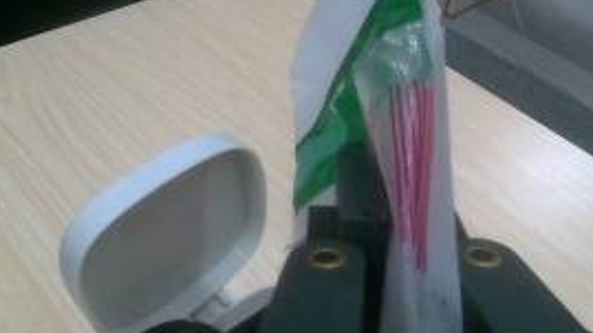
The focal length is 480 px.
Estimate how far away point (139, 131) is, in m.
0.39
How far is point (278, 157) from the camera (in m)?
0.39
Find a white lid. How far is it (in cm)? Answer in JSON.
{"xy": [159, 239], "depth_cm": 16.1}
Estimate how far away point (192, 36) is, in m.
0.49
